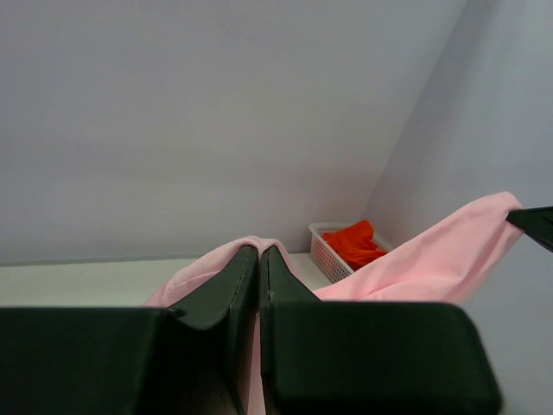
From where this photo was taken, how far away is the surface at 62,288? Reply in plain English. The surface at 62,288 sits 69.0 cm from the camera.
How far off is the surface at 434,293 from whoever took this picture? Reply in plain English. From the lens, the surface at 434,293 is about 39.4 cm away.
How far away does the surface at 319,371 sit from the point where this was shot? Reply in plain English. The surface at 319,371 is at a depth of 3.3 cm.
Give the depth of the surface at 66,15 relative to the camera. Reply in plain English. The distance between the lens and the surface at 66,15 is 54.6 cm.
